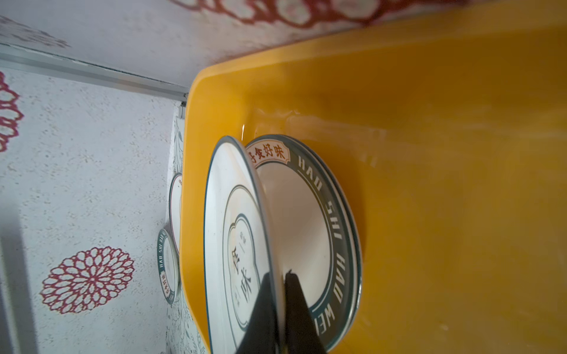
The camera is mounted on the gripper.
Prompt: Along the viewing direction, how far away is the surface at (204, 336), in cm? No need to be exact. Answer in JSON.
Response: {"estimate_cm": 21}

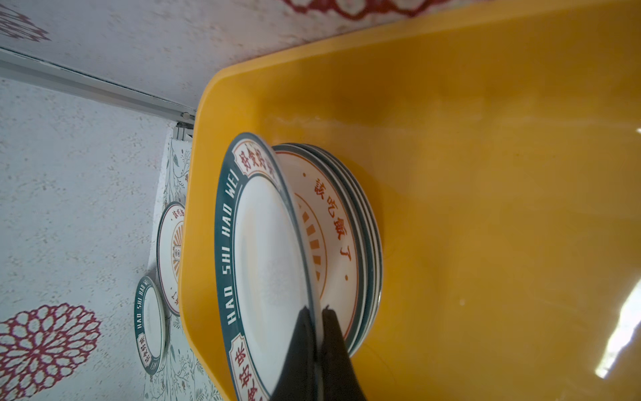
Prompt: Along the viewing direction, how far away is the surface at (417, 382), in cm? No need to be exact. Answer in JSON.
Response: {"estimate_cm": 15}

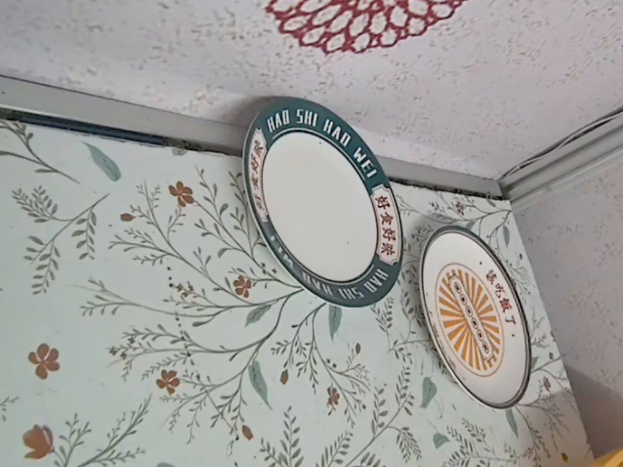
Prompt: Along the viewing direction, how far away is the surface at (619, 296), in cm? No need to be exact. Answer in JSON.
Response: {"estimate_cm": 75}

